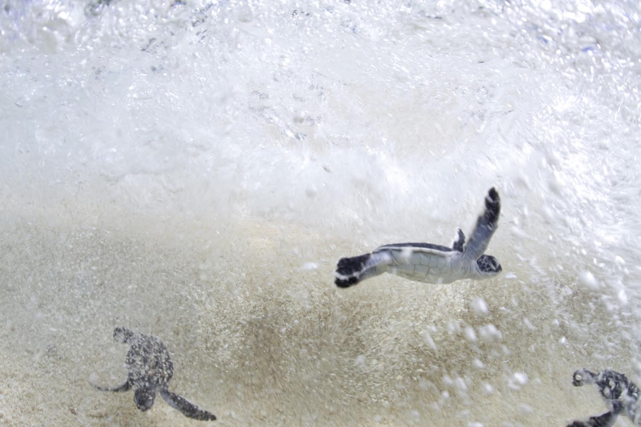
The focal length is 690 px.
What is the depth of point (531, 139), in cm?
39.3
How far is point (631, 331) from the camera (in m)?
0.371
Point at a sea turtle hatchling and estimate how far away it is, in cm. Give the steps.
Pixel: (431, 256)
Edges: (335, 279), (489, 241)
Apparent size = sqrt((489 - 335)^2 + (279 - 241)^2) = 159 px
True size: about 8.0 cm
Depth = focal length * true size / apparent size = 690 * 8.0 / 159 = 34.7 cm
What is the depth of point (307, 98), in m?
0.412
